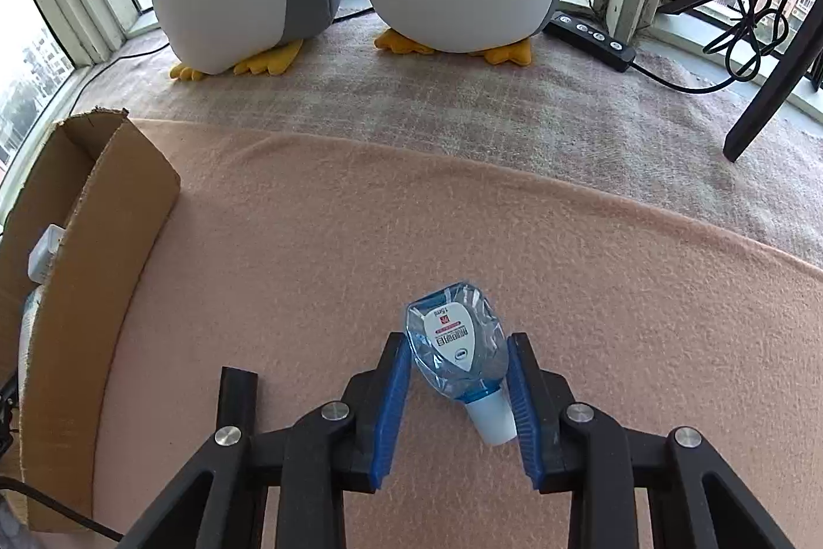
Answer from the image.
- the small blue bottle at <453, 328> width, estimated: 1.1 inches
- nearer item, the small blue bottle at <453, 328> vs the black remote at <564, 25>: the small blue bottle
- range the small blue bottle at <453, 328> to the black remote at <564, 25>: 8.8 inches
